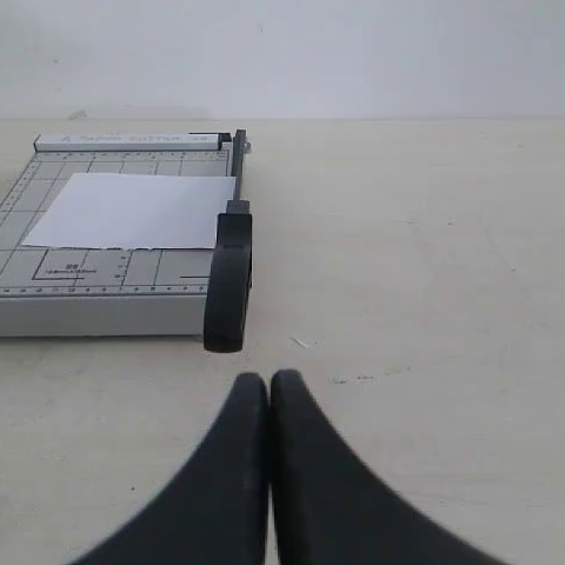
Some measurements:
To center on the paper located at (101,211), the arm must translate left.
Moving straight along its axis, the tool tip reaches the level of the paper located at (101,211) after 32.2 centimetres.
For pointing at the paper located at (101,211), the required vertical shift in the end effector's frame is down.
